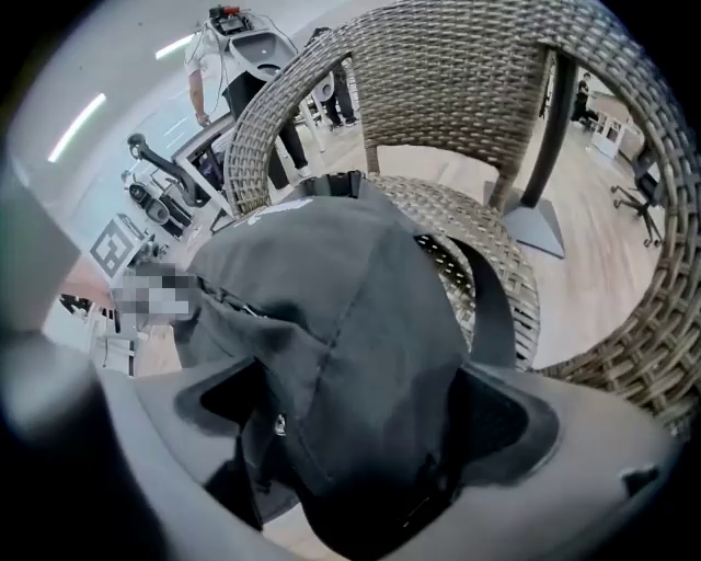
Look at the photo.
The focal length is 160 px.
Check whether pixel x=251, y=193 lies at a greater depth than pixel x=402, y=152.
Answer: no
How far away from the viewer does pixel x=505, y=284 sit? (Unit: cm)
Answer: 13.5cm
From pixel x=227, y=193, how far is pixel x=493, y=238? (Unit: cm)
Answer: 41.5cm
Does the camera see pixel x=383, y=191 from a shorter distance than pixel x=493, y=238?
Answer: no
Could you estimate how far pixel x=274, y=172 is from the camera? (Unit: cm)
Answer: 99.1cm
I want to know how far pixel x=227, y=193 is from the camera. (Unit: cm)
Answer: 22.8cm
